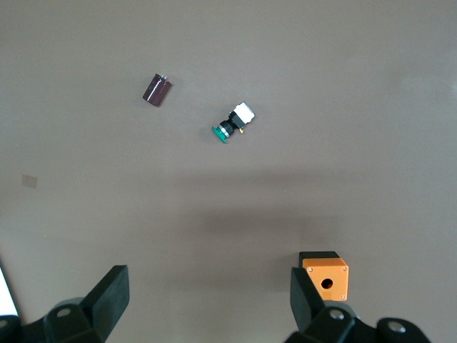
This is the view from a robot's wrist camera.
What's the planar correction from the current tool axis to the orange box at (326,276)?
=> 192 mm right, 170 mm down
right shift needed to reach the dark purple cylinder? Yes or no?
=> no
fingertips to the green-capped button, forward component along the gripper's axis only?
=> approximately 357 mm
